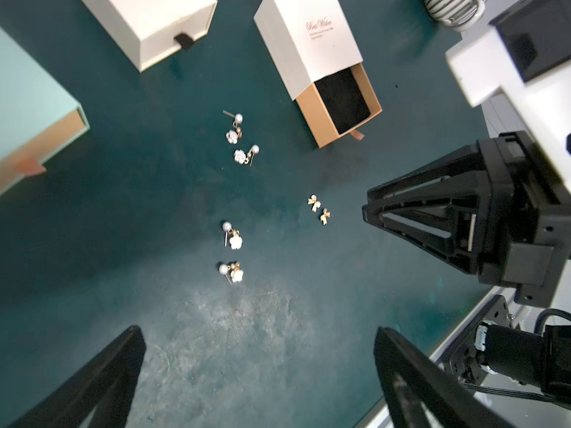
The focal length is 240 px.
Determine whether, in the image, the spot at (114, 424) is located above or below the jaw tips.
below
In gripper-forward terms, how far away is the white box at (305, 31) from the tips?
about 224 millimeters
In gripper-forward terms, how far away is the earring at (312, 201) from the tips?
about 173 millimeters
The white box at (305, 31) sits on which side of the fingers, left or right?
right
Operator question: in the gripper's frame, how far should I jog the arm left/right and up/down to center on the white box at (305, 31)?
right by 44 millimeters; up by 128 millimeters
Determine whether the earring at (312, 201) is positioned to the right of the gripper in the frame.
yes
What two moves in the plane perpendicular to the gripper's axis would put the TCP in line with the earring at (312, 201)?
right by 56 millimeters; down by 22 millimeters
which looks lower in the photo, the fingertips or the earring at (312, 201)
the fingertips
